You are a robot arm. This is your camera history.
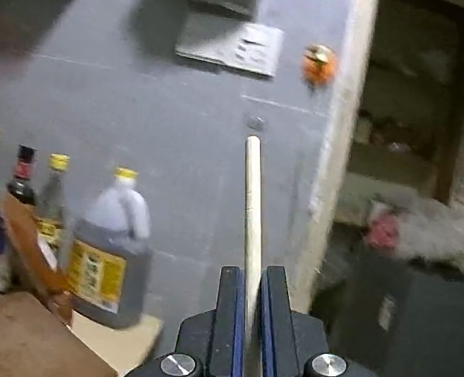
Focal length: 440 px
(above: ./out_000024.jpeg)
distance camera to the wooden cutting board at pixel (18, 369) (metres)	0.4
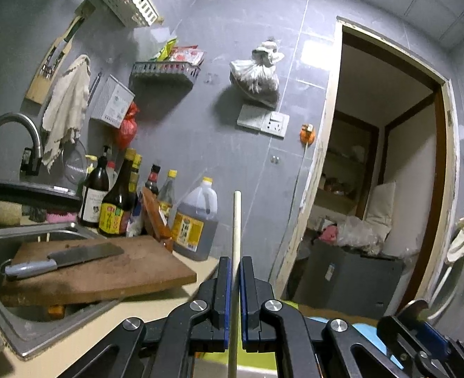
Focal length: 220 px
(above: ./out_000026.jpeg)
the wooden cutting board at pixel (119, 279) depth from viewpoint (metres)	0.3
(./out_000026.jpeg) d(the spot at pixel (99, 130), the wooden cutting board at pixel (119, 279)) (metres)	0.6
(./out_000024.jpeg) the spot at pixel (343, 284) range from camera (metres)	1.6
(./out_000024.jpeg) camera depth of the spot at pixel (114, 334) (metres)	0.6
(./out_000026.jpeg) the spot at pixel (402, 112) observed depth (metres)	1.4
